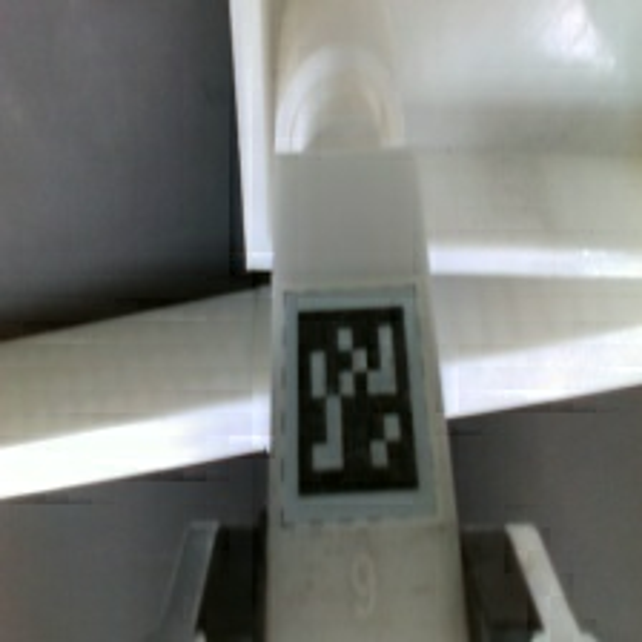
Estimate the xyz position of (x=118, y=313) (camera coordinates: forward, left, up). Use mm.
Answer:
(185, 84, 0)

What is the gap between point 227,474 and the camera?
0.243 metres

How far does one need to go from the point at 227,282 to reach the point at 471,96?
9.7 cm

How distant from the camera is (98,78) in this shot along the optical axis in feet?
0.454

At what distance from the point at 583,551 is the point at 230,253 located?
26.3cm

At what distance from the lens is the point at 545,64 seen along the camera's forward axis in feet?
0.453

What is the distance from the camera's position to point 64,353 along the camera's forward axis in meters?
0.180

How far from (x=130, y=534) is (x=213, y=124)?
177 mm

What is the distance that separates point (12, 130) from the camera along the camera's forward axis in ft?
0.475

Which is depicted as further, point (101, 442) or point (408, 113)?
point (101, 442)

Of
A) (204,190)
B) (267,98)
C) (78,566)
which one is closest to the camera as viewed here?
(267,98)

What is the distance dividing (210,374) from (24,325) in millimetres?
83

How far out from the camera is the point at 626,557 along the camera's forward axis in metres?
0.307

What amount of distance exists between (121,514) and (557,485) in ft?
0.814

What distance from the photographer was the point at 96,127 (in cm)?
14.6

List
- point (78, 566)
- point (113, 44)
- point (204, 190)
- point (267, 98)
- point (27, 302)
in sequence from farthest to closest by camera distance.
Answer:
point (78, 566), point (27, 302), point (204, 190), point (113, 44), point (267, 98)

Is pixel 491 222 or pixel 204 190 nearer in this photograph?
pixel 491 222

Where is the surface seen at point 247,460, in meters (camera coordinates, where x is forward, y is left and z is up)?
(0.237, 0.041, -0.043)

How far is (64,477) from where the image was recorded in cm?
17.7

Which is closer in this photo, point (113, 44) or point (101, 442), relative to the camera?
point (113, 44)

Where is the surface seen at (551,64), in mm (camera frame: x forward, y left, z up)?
(138, -69, 43)

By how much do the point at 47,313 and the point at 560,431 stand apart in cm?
24.2

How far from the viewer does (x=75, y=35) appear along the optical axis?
132 mm
